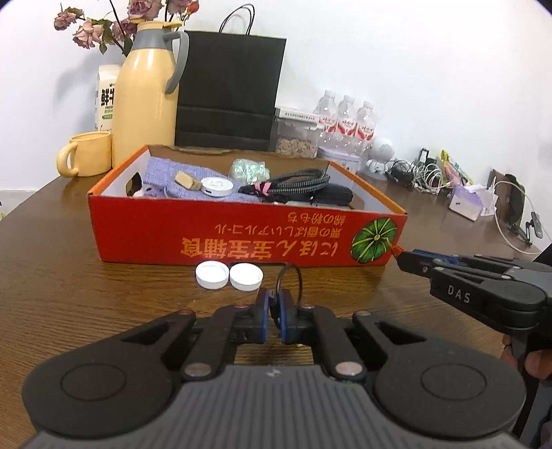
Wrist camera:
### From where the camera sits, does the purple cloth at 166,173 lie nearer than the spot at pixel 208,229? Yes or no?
no

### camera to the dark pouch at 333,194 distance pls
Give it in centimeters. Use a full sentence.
The z-distance from the camera to the dark pouch at 333,194 is 31.2 cm.

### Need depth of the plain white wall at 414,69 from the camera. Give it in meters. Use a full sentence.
The distance between the lens and the plain white wall at 414,69 is 0.648 m.

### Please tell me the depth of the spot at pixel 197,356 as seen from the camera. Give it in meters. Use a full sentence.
The z-distance from the camera to the spot at pixel 197,356 is 0.064 m.

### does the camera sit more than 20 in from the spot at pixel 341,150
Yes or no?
yes

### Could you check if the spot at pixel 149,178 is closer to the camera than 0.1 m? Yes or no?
no

